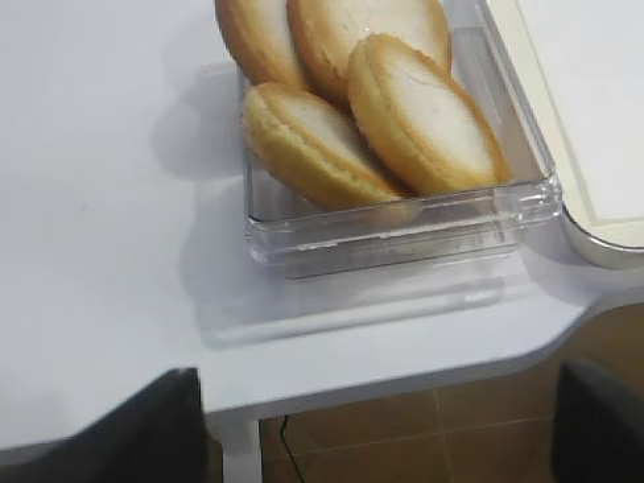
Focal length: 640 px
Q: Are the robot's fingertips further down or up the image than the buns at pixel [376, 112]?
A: Down
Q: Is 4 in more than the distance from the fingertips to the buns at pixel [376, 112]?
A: No
